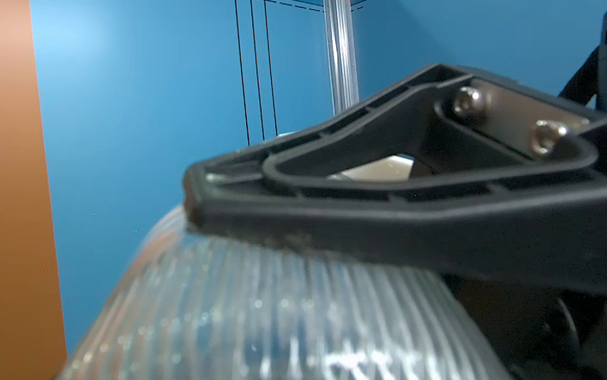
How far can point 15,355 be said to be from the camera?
441 mm

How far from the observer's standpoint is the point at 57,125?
451mm

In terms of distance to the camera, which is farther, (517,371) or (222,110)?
(222,110)

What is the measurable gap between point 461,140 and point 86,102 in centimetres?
50.8

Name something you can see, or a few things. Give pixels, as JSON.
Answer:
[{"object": "jar", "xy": [280, 351]}]

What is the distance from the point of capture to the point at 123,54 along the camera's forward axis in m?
0.503

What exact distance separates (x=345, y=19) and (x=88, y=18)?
525 mm

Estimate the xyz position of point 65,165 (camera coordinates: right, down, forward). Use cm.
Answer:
(-29.8, -3.0, 46.2)

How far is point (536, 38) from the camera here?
602 mm

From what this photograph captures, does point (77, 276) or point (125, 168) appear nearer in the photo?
point (77, 276)

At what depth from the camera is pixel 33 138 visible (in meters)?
0.433

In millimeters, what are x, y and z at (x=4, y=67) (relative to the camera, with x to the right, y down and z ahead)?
(-342, -131, 405)

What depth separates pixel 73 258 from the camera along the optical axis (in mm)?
477

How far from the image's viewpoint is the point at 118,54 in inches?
19.60

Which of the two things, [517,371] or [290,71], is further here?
[290,71]

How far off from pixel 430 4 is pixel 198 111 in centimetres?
47.0

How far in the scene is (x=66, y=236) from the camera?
0.469m

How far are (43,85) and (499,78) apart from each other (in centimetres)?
50.9
